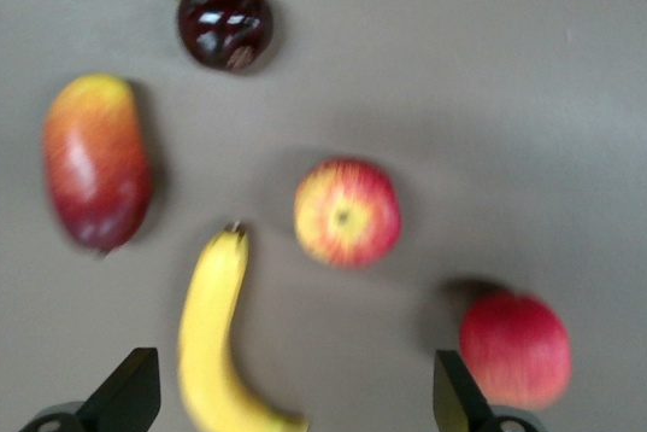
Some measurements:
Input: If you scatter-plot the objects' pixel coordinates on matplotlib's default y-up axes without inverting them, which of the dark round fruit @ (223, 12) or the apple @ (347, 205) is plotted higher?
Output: The apple
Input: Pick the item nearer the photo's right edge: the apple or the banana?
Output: The apple
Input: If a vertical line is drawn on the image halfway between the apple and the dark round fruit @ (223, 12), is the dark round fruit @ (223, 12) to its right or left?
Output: Left
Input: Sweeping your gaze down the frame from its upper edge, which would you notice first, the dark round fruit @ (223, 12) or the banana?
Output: The dark round fruit
